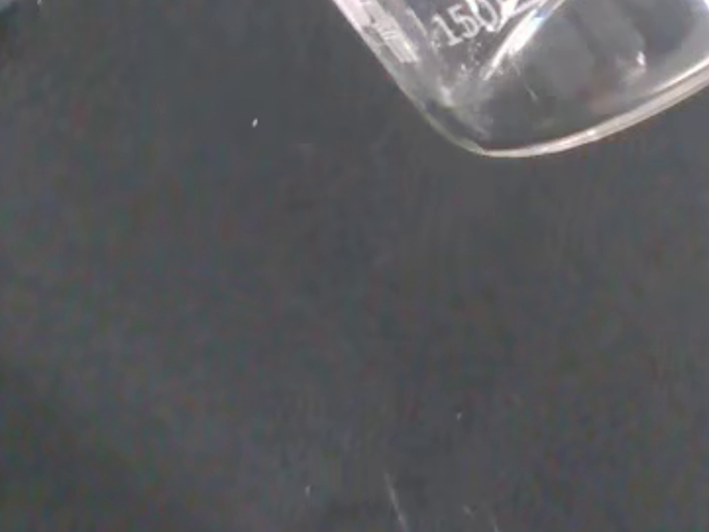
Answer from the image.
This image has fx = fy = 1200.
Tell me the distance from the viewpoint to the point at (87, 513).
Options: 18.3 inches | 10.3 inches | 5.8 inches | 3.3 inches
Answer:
10.3 inches
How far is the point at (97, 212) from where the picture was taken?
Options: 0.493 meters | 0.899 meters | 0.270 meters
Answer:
0.270 meters
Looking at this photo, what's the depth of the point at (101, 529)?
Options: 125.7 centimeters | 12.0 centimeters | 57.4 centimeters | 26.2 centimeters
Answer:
26.2 centimeters
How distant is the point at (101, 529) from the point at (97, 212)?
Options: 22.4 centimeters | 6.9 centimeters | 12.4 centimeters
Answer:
6.9 centimeters
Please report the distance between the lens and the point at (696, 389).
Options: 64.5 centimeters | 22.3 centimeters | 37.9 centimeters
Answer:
37.9 centimeters
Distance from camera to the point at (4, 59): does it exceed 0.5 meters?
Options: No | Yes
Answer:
No
